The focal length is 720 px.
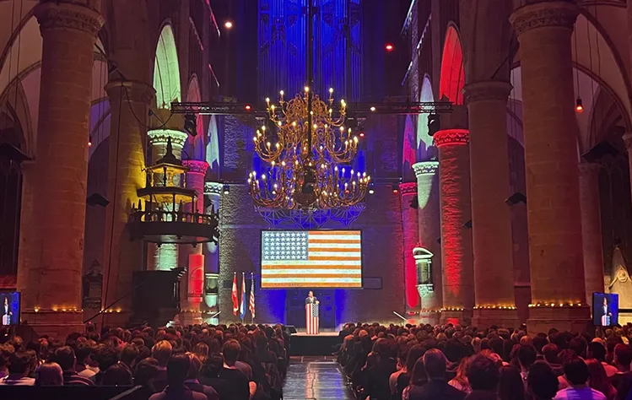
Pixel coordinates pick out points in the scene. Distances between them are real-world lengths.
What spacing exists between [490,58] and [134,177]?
8.27m

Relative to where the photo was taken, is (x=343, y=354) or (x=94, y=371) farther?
(x=343, y=354)

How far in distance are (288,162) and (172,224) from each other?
3891 millimetres

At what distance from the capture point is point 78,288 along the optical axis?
11.5 meters

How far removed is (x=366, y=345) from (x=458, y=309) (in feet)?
24.6

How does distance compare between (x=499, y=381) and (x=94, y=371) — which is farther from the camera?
(x=94, y=371)

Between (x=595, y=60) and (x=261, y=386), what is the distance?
1519 centimetres

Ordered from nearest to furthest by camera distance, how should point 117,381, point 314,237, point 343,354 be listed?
point 117,381, point 343,354, point 314,237

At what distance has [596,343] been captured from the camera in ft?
22.4

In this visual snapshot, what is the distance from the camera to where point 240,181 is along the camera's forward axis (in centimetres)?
2998

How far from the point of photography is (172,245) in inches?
800

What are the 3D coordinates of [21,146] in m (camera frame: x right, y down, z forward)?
(-8.88, -1.62, 21.83)

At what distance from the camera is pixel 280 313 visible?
95.8ft

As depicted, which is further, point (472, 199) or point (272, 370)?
point (472, 199)

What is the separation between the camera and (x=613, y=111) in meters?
22.1

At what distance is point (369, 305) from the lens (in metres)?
29.5

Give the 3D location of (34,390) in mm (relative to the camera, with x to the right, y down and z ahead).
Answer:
(-1692, 1142, 4344)

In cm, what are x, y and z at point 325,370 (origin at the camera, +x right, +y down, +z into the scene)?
(21, 385, 1631)

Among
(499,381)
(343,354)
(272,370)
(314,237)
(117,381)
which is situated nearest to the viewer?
(499,381)

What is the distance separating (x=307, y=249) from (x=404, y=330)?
1523 cm

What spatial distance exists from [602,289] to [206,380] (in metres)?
17.6

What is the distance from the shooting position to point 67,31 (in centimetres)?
1181

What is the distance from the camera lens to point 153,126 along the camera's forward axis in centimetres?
1811
